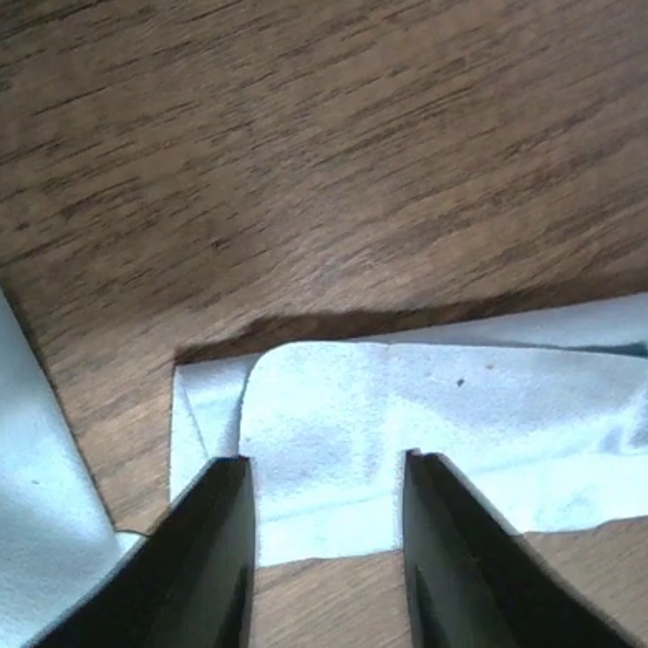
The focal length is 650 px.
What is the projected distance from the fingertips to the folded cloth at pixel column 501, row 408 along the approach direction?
0.039 m
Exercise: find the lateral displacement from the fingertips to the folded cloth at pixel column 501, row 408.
0.037 m right
